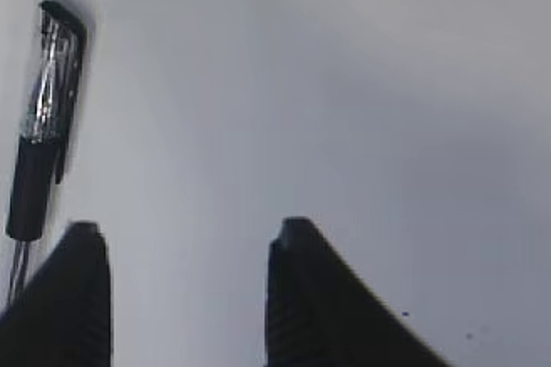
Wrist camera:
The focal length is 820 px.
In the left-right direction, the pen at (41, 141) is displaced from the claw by 3.6cm left.
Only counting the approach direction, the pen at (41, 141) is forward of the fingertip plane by 9.3cm.
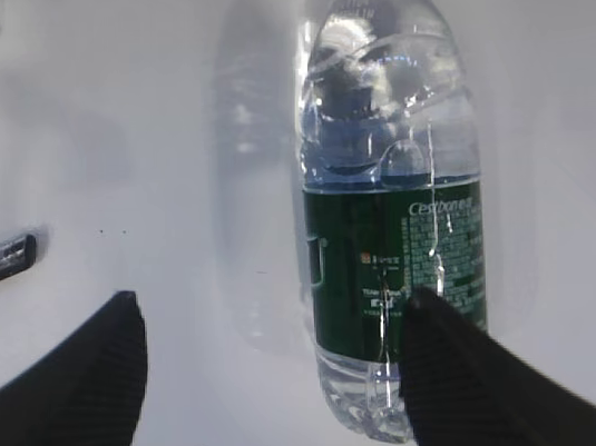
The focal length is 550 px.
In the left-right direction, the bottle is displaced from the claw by 3.8cm right.
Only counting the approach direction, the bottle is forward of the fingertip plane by 5.0cm.
